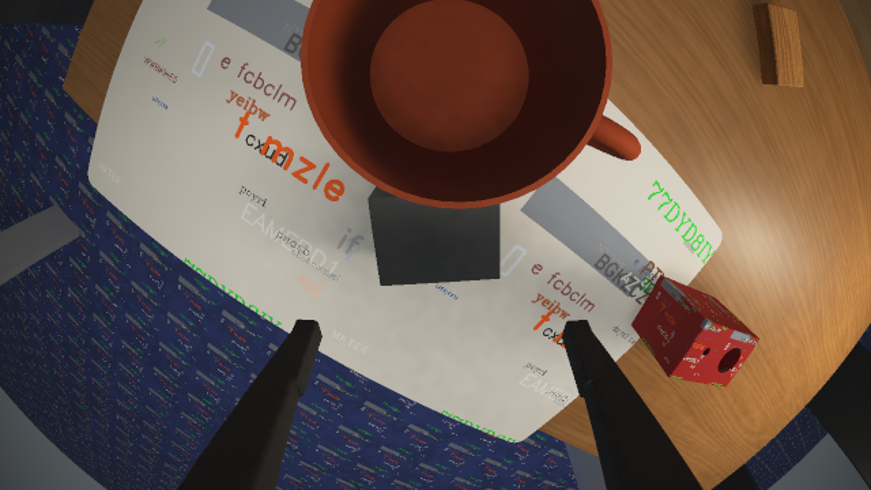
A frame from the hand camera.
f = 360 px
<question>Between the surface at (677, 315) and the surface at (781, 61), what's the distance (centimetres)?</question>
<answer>20.3 cm.</answer>
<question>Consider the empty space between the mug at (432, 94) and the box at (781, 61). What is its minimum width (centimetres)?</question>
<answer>16.7 cm.</answer>
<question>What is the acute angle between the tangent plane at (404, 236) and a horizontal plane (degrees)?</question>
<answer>0°.</answer>
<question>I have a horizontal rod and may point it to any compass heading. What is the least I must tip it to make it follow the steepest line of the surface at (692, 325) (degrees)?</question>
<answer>90°.</answer>
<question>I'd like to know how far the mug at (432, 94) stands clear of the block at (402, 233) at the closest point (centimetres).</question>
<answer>1.1 cm.</answer>
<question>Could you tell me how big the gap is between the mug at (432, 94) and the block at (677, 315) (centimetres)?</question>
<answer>11.9 cm.</answer>
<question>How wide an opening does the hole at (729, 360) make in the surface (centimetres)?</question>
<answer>2.3 cm.</answer>
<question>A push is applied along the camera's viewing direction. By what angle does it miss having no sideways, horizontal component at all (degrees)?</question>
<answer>23°.</answer>
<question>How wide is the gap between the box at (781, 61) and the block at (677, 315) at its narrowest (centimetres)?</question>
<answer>16.9 cm.</answer>
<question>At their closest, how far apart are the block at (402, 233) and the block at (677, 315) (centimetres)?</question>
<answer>13.1 cm.</answer>
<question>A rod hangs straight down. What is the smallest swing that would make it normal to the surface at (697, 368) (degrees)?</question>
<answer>0°.</answer>
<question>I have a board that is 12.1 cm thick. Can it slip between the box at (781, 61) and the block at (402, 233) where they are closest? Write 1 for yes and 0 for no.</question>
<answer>1</answer>
